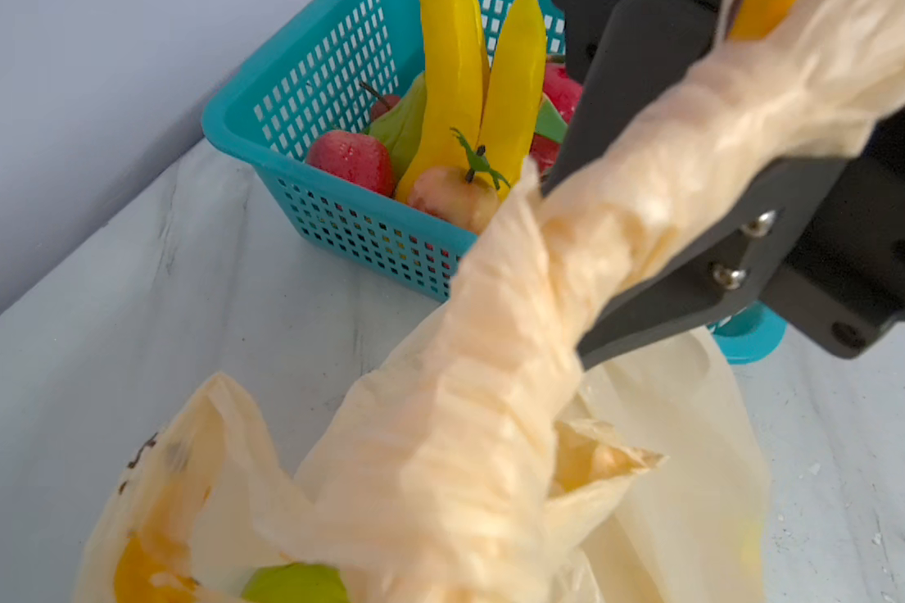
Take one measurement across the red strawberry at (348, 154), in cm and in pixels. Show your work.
True size: about 5.3 cm
Edge pixels: (315, 141), (392, 172)
Size in pixels = sqrt((392 - 315)^2 + (172 - 141)^2) = 83 px
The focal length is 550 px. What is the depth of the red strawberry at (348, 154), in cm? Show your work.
Distance from the camera = focal length * true size / size in pixels = 550 * 5.3 / 83 = 35.1 cm
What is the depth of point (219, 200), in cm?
44.3
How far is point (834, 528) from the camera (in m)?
0.33
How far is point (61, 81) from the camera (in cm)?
38.0
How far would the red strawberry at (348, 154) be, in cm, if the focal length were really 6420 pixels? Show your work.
Distance from the camera = focal length * true size / size in pixels = 6420 * 5.3 / 83 = 410.0 cm
